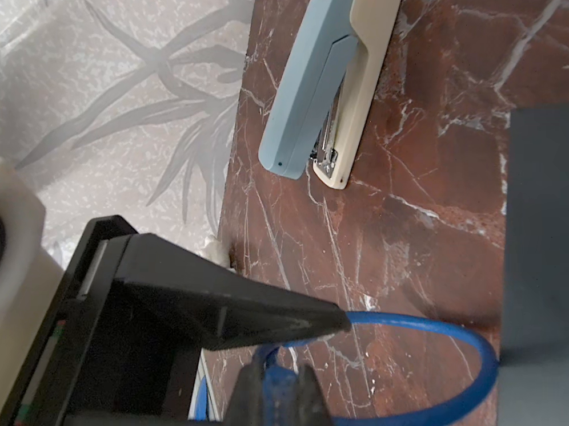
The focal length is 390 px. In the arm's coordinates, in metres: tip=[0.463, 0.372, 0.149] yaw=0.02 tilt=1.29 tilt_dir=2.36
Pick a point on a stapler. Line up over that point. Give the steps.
Stapler: at (340, 45)
Going straight down, the gripper lands at: (553, 350)
Gap right in the image ≈ -0.094 m
Gap up in the image ≈ 0.165 m
Image right, in the arm's axes = (cos(yaw), sin(yaw)) = (cos(0.02), sin(0.02)) = (1.000, 0.020)
Image up, in the arm's axes = (-sin(yaw), cos(yaw)) = (-0.020, 1.000)
Move = gap right × image right + gap up × image up = -0.094 × (1.000, 0.020) + 0.165 × (-0.020, 1.000) = (-0.097, 0.163) m
New position = tip + move = (0.463, 0.372) + (-0.097, 0.163) = (0.366, 0.535) m
Distance to move = √((-0.097)² + 0.163²) = 0.190 m
Lined up to begin with (within 0.02 m)? 0.190 ≥ 0.02, so no
